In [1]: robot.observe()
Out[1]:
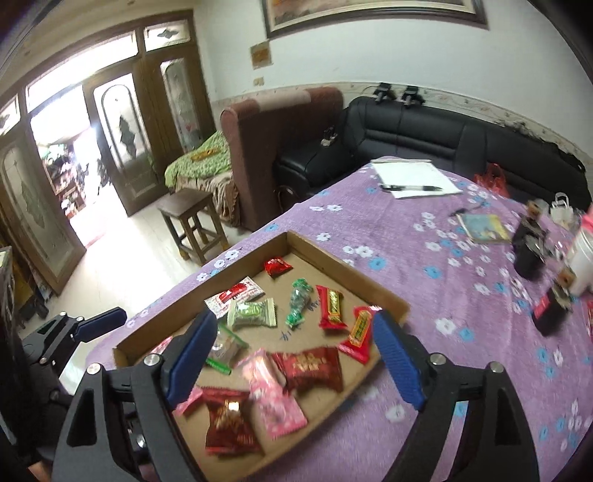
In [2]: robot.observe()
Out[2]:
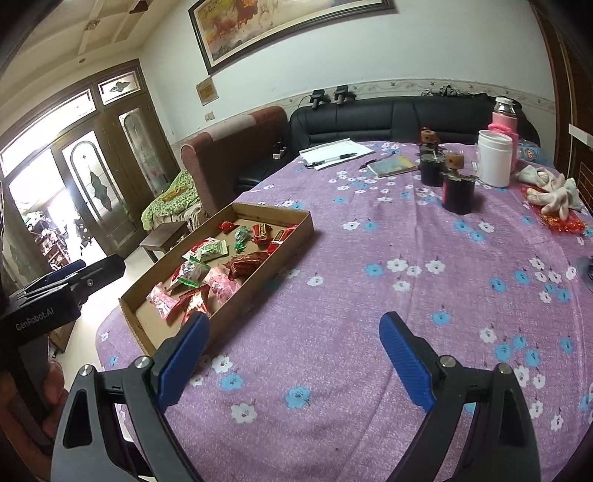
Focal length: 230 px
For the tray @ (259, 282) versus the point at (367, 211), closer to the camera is the tray @ (259, 282).
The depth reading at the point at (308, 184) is 20.4 inches.
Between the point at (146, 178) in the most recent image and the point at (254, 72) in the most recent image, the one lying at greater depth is the point at (146, 178) in the most recent image.
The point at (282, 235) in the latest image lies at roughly 13.7 inches from the camera.
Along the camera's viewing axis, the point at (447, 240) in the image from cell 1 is 12.8 inches out.
